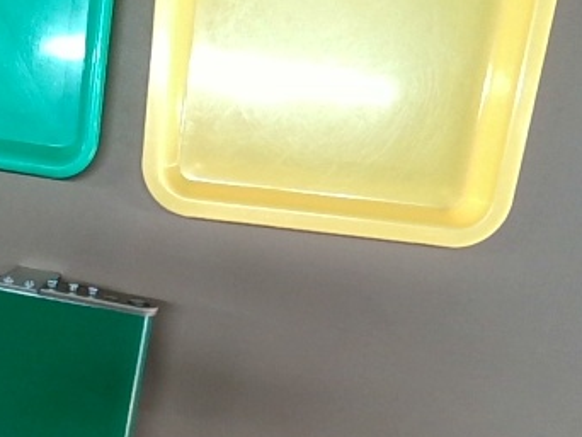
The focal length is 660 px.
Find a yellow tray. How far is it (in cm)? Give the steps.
Location: (351, 46)
Opposite edges: (154, 44), (537, 76)
Size in the image = sqrt((537 - 154)**2 + (76 - 44)**2) = 384 px
Actual size ~ 26.3 cm
Depth = focal length * actual size / size in the image = 660 * 26.3 / 384 = 45.2 cm
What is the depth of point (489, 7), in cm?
45.9
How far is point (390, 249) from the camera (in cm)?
50.4
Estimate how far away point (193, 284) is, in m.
0.52
